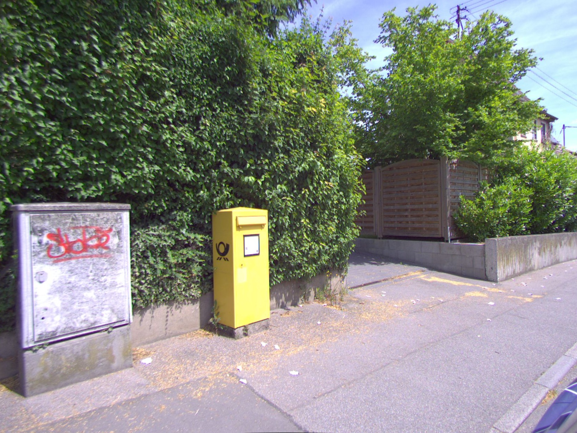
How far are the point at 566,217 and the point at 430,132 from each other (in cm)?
577

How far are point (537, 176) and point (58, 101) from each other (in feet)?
36.6

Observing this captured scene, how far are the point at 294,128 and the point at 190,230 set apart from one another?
181 cm

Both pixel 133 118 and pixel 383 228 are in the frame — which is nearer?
pixel 133 118

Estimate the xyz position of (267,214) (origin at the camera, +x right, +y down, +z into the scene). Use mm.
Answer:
(-254, -28, 4399)

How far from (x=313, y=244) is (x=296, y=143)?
1.36m

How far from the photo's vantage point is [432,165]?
878 cm

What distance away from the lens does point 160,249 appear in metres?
3.60

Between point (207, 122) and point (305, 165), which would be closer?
point (207, 122)

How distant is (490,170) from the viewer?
33.0 ft

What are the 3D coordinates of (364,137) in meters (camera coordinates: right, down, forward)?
(2.19, -2.18, 10.26)

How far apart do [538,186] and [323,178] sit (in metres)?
7.98

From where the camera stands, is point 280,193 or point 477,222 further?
point 477,222

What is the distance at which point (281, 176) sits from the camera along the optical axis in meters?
4.47

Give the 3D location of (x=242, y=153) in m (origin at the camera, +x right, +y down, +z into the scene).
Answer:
(-0.52, -0.69, 4.08)

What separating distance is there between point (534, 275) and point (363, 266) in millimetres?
3956

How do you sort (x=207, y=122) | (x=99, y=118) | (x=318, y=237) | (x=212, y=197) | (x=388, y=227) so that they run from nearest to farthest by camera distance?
(x=99, y=118), (x=207, y=122), (x=212, y=197), (x=318, y=237), (x=388, y=227)

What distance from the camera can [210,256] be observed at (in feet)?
13.3

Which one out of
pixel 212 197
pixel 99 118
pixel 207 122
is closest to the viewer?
pixel 99 118

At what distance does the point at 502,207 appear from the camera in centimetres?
826

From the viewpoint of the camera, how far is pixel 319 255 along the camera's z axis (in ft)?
17.0

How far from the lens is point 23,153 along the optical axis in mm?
2724

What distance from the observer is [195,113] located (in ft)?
12.0
